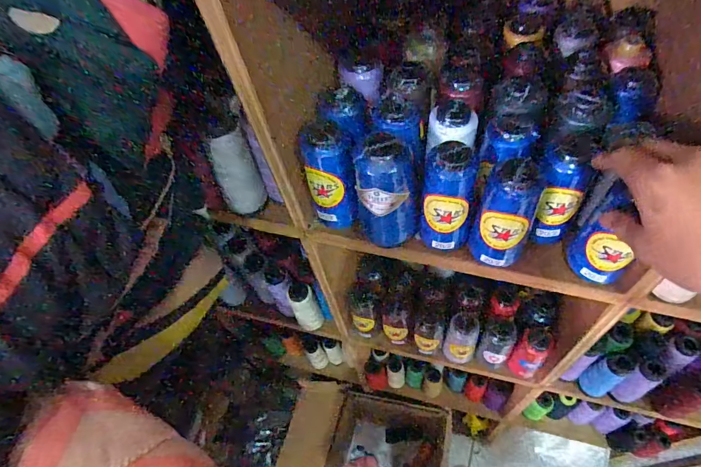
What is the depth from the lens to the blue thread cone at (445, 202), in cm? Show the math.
Opposite edges: (454, 141), (443, 250)
Real span across the view ≈ 10.4 cm
Span in pixels = √((454 - 443)² + (250 - 141)²) = 110 px
Focal length ≈ 400 px
Depth = focal length · real span / span in pixels = 400 · 10.4 / 110 = 37.8 cm
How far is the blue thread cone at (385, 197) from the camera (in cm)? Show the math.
Opposite edges: (379, 132), (393, 247)
Real span across the view ≈ 11.1 cm
Span in pixels = √((393 - 379)² + (247 - 132)²) = 116 px
Depth = focal length · real span / span in pixels = 400 · 11.1 / 116 = 38.3 cm
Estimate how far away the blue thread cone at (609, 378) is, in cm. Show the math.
Opposite edges: (583, 393), (628, 353)
Real span across the view ≈ 9.1 cm
Span in pixels = √((628 - 583)² + (393 - 353)²) = 60 px
Depth = focal length · real span / span in pixels = 400 · 9.1 / 60 = 60.7 cm
